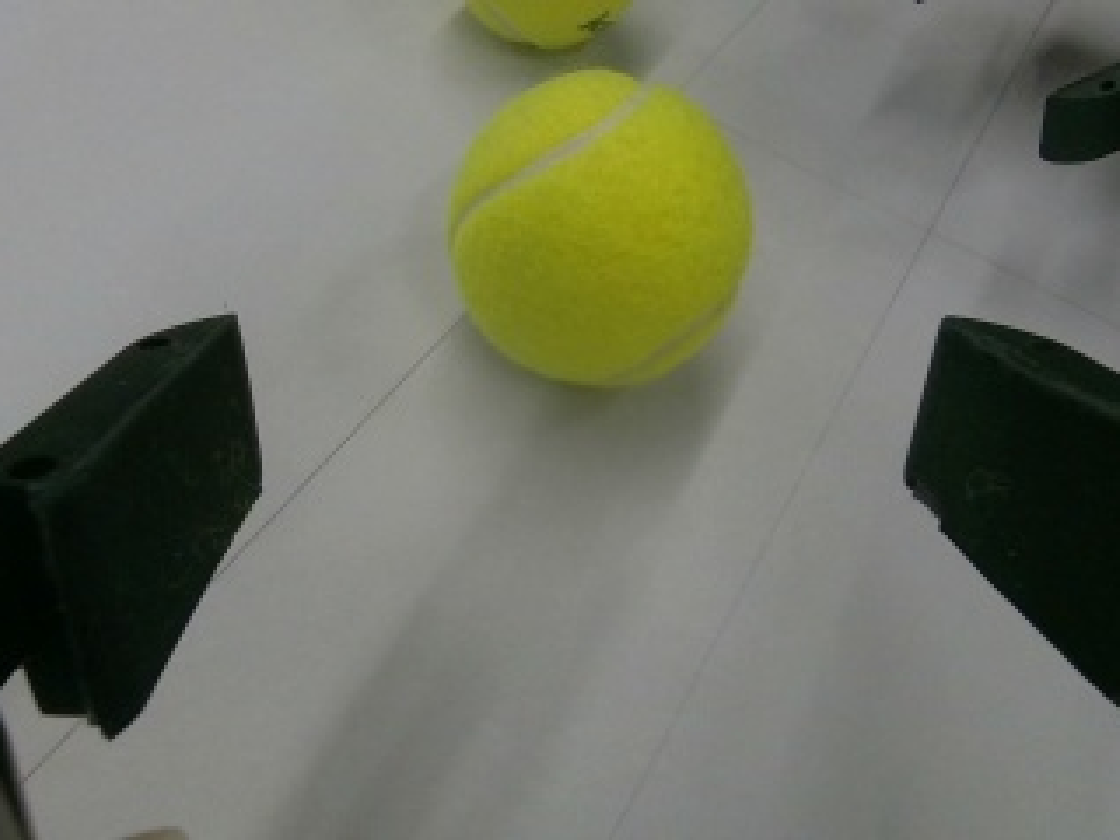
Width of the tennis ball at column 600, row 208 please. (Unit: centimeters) 6.1 cm
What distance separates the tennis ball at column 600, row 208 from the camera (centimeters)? 14.1 cm
